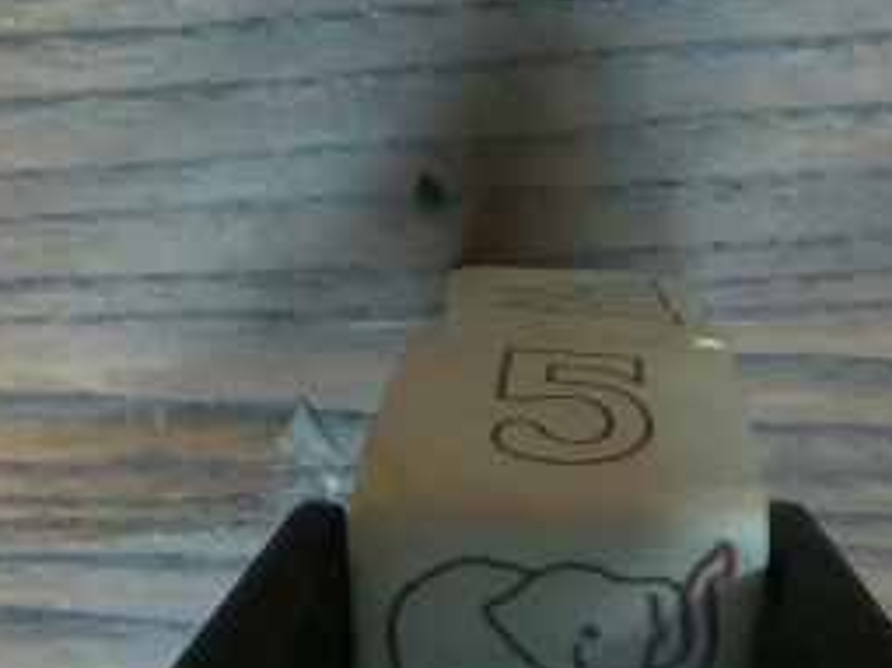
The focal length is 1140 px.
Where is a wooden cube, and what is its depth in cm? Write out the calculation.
Location: (561, 501)
Edge pixels: (351, 535), (764, 535)
Span in the image = 764 - 351 = 413 px
True span ≈ 3.1 cm
Distance = focal length × true span / span in the image = 1140 × 3.1 / 413 = 8.6 cm
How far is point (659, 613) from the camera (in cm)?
8.4
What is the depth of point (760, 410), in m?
0.152
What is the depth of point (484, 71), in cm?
14.5
